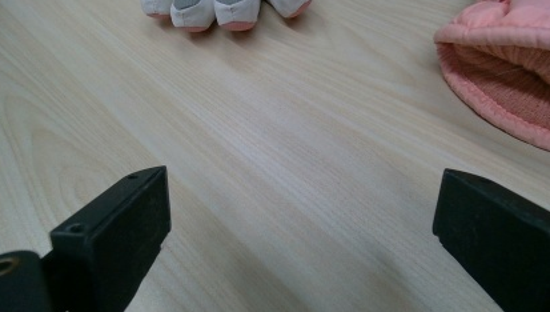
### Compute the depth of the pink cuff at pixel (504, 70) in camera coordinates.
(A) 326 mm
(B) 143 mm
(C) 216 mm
B

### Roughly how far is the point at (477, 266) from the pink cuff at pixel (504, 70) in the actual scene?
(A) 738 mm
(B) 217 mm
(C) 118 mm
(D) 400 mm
C

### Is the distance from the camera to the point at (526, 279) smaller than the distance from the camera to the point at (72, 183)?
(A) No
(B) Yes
B

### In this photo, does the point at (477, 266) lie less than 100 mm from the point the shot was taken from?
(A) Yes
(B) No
A

